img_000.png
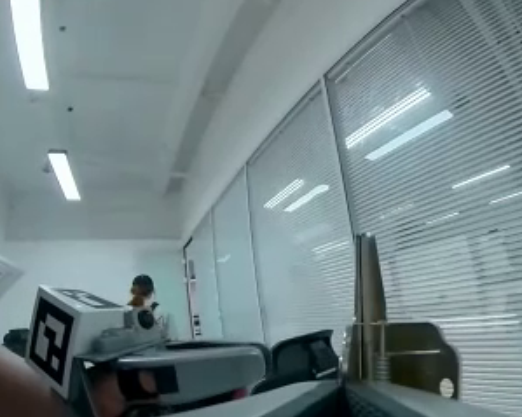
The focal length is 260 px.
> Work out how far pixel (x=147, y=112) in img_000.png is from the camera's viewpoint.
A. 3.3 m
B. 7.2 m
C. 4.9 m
A.
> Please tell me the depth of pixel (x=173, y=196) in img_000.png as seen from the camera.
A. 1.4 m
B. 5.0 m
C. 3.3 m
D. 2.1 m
B.
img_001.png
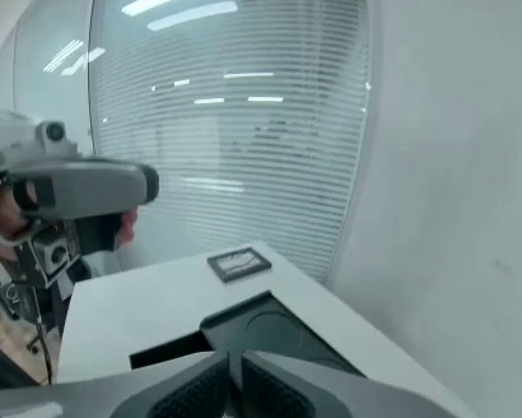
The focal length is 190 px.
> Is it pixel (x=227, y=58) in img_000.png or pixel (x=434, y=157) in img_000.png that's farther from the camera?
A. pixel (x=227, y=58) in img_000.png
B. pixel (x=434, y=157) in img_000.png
A.
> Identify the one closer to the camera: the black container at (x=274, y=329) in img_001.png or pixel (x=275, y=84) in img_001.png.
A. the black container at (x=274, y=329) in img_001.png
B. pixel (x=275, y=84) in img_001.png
A.
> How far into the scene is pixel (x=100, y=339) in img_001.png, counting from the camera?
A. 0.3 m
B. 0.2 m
B.
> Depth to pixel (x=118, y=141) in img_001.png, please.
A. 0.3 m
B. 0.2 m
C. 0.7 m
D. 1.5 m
C.
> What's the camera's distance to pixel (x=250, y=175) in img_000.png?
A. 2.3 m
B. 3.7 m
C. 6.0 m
A.
